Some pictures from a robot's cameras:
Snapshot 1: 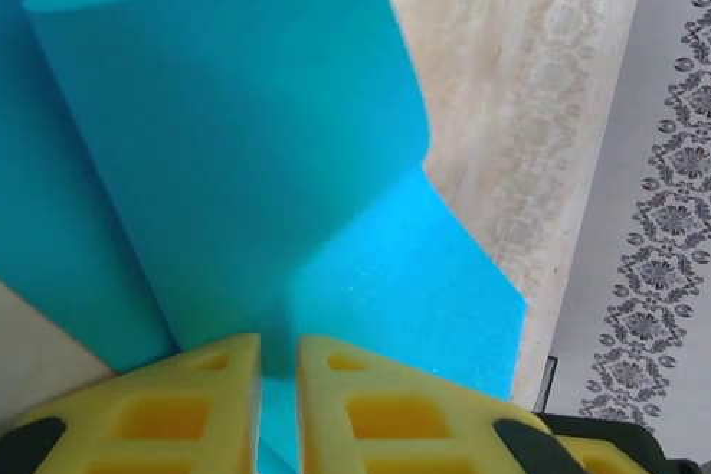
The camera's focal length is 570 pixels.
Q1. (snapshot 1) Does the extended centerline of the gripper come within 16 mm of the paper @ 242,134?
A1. no

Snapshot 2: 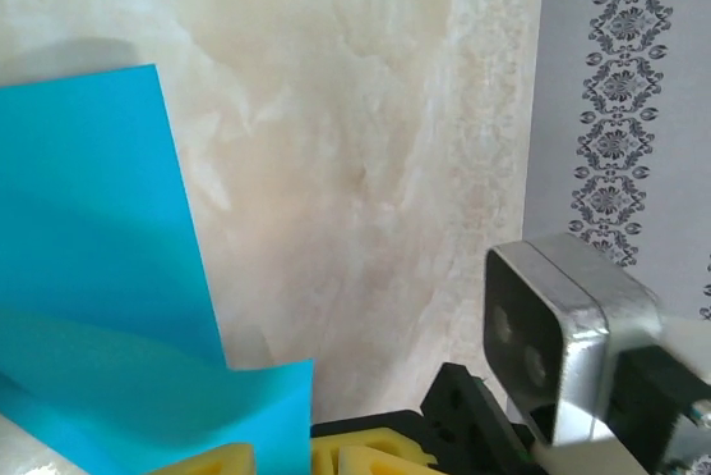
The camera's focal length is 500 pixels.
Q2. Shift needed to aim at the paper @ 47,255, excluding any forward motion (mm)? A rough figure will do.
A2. left 48 mm, up 35 mm

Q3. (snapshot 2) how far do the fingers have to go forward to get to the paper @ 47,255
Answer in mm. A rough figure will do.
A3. 19 mm

